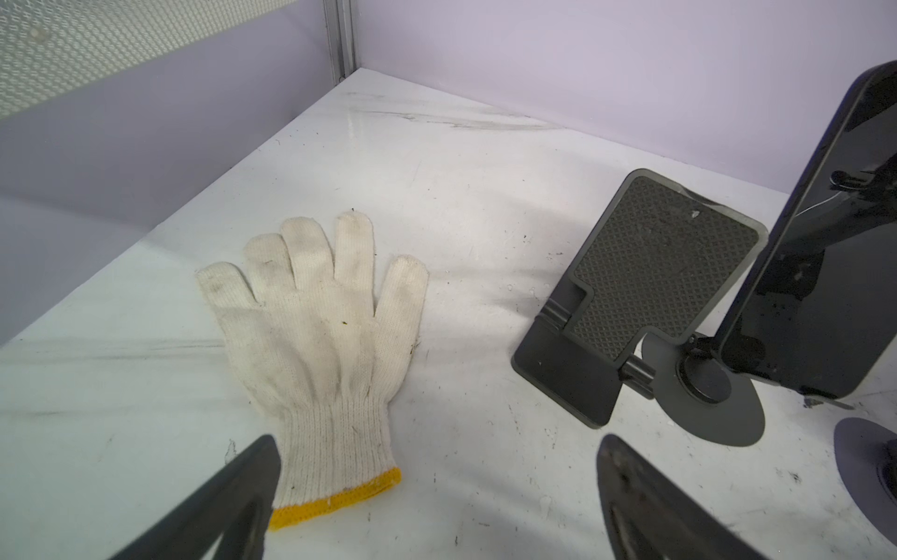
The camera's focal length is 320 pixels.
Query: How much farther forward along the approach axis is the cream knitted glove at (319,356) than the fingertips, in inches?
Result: approx. 3.9in
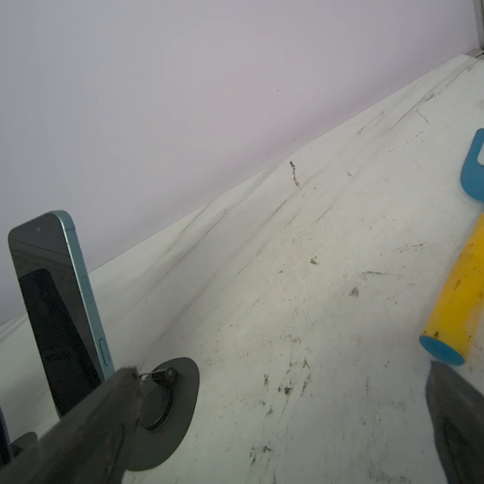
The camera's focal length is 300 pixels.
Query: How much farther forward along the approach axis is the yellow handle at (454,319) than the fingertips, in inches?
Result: approx. 2.7in
